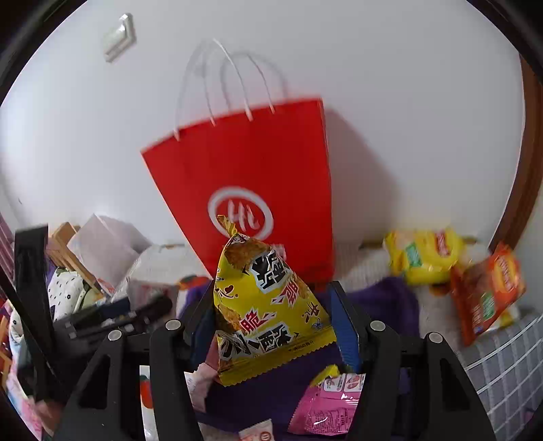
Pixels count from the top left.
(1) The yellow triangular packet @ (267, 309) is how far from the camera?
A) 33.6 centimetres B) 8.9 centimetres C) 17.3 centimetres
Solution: B)
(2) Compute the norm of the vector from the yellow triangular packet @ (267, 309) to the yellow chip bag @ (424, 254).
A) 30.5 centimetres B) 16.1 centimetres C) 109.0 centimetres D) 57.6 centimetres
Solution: A)
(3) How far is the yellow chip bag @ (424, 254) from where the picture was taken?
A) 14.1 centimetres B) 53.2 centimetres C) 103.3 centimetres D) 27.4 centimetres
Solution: D)
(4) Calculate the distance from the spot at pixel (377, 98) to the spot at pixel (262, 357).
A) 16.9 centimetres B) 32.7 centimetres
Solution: B)
